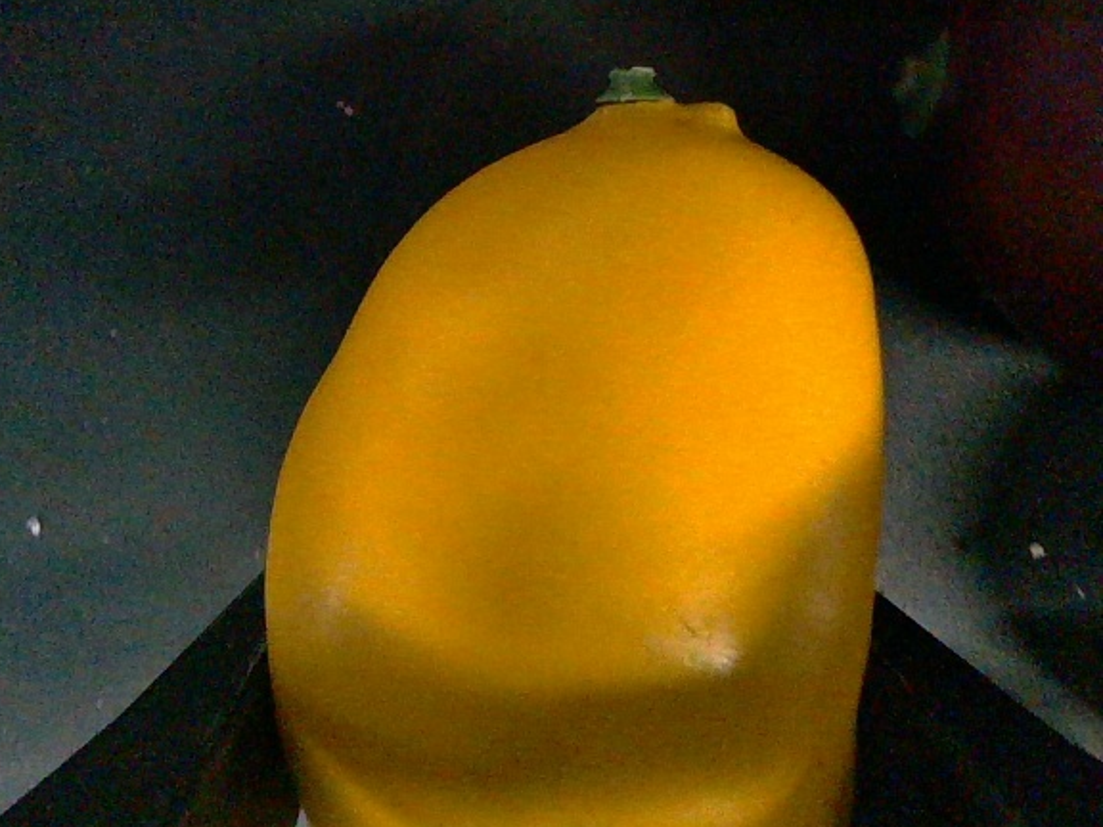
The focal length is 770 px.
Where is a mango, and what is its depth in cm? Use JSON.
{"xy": [586, 456], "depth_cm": 6.3}
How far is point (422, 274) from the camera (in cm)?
7.2
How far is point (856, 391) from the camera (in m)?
0.067
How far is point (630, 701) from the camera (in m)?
0.060
